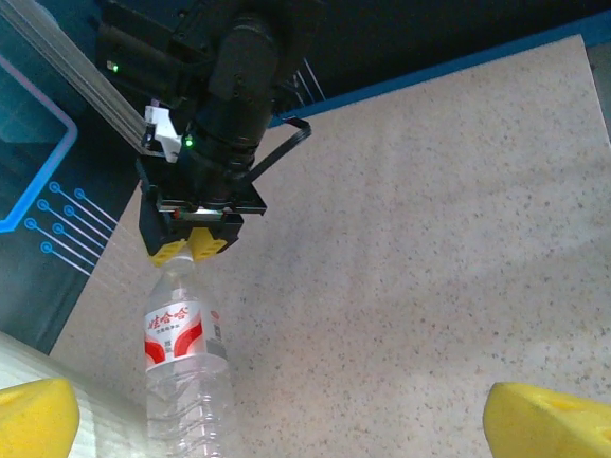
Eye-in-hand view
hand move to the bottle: Left 5 cm, then down 15 cm, then forward 11 cm.
